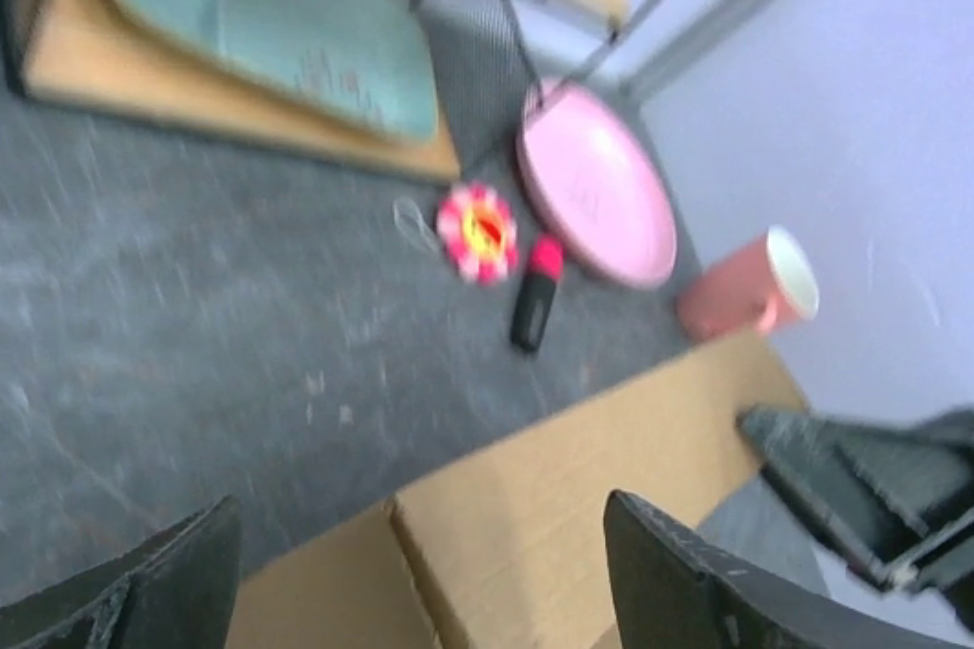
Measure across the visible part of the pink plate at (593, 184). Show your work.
Real size ≈ 18.5 cm
Edges: (550, 106), (647, 286)
Size in the image = √((647 − 550)² + (286 − 106)²) = 204 px
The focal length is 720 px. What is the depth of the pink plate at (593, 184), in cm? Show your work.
Depth = focal length × real size ÷ size in the image = 720 × 18.5 ÷ 204 = 65.3 cm
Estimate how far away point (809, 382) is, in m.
0.719
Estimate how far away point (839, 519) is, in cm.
28.6
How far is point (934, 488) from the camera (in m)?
0.278
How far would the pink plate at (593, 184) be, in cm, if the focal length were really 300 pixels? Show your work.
Depth = focal length × real size ÷ size in the image = 300 × 18.5 ÷ 204 = 27.2 cm
